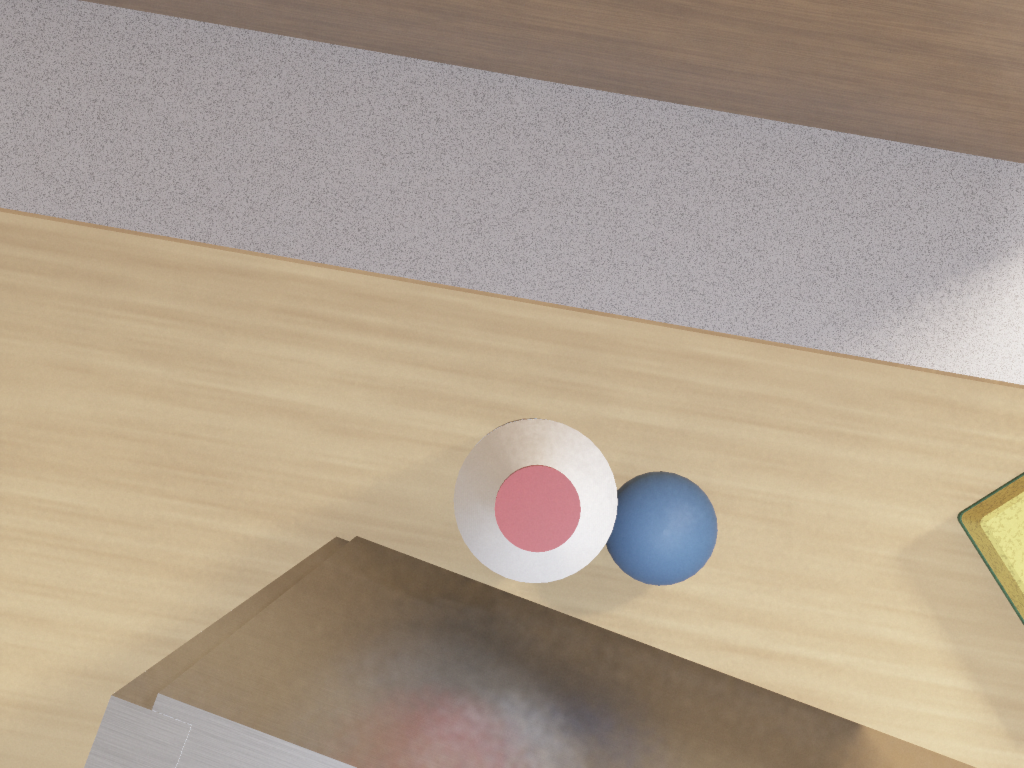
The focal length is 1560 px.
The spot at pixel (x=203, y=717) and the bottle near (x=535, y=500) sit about 24.4 cm from each other.
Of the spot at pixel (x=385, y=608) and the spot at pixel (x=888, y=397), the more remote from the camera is the spot at pixel (x=888, y=397).
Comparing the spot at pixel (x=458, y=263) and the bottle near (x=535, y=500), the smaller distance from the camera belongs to the bottle near (x=535, y=500).
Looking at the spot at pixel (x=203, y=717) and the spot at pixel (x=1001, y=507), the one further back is the spot at pixel (x=1001, y=507).
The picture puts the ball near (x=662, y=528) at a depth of 65.3 cm.
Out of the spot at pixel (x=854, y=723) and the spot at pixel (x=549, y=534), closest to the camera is the spot at pixel (x=549, y=534).
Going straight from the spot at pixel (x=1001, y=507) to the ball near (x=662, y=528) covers 14.7 cm.
